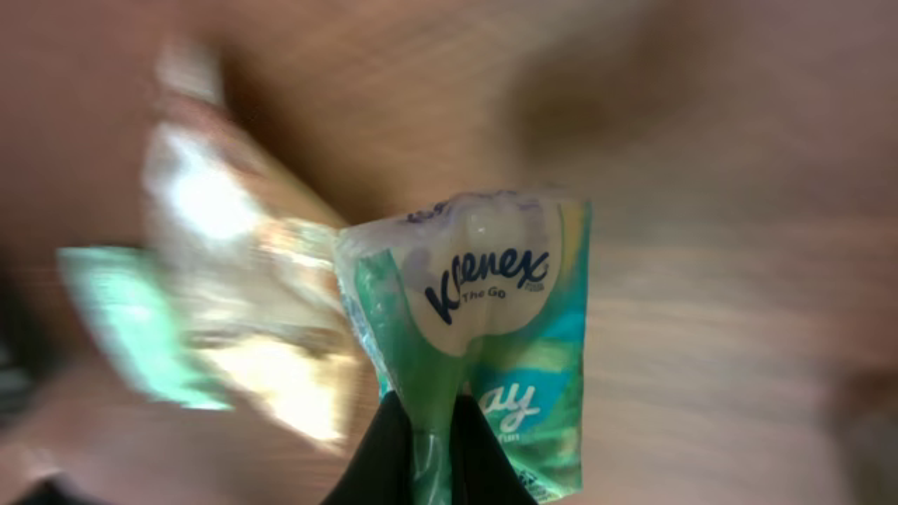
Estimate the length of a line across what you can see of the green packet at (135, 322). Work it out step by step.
Real size ~ 12.4 cm
Opposite edges: (93, 247), (180, 404)
Size in the image = sqrt((180 - 93)**2 + (404 - 247)**2) = 179 px
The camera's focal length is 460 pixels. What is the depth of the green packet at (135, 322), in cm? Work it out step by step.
Depth = focal length * real size / size in the image = 460 * 12.4 / 179 = 31.9 cm
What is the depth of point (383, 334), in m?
0.081
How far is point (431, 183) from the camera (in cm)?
18.7
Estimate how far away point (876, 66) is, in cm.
11.8
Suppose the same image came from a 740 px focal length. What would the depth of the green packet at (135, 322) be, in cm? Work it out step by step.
Depth = focal length * real size / size in the image = 740 * 12.4 / 179 = 51.3 cm
